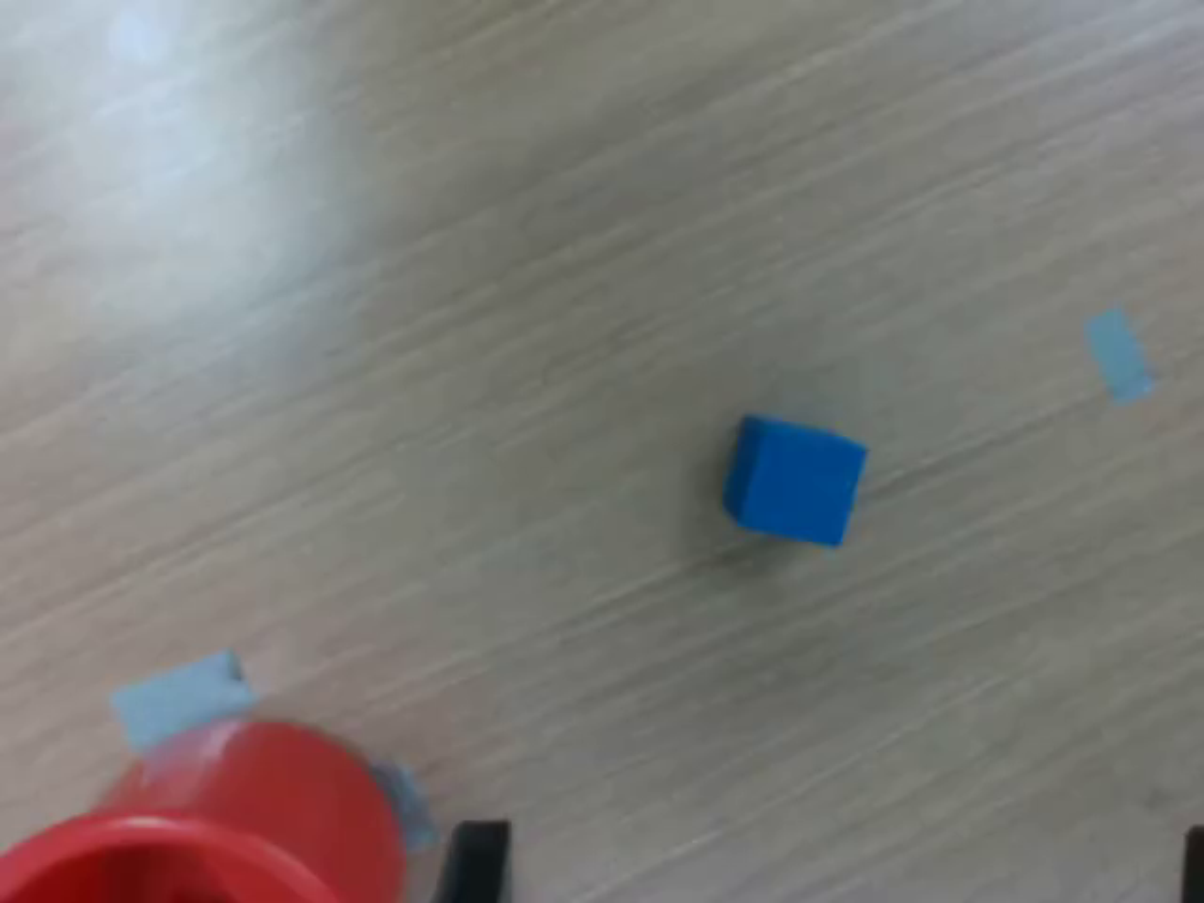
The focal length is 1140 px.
Going from the blue cube at (796,475) to the red cup at (239,809), what are the camera-frame left/right, up/down and forward/back distances? Left 0.120 meters, down 0.068 meters, back 0.031 meters.
Quick check: is the blue cube at (796,475) less than 0.069 meters wide? Yes.
